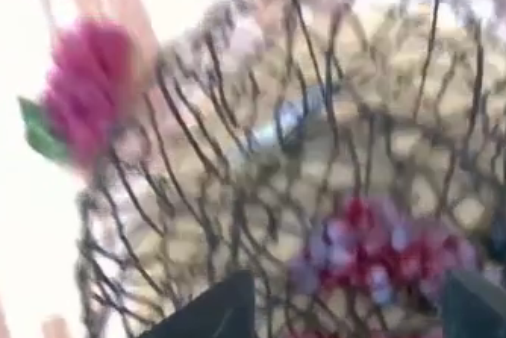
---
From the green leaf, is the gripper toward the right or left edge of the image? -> Right.
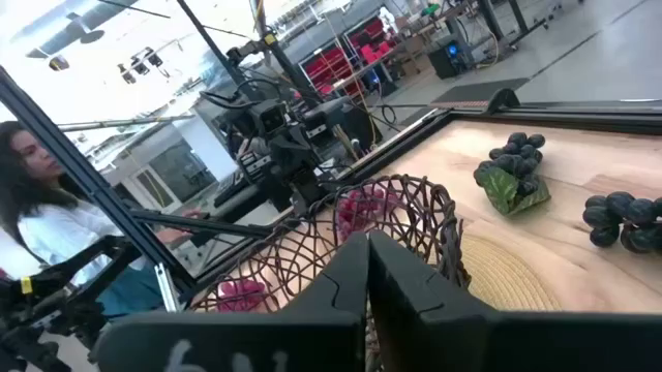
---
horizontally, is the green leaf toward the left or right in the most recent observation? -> Right.
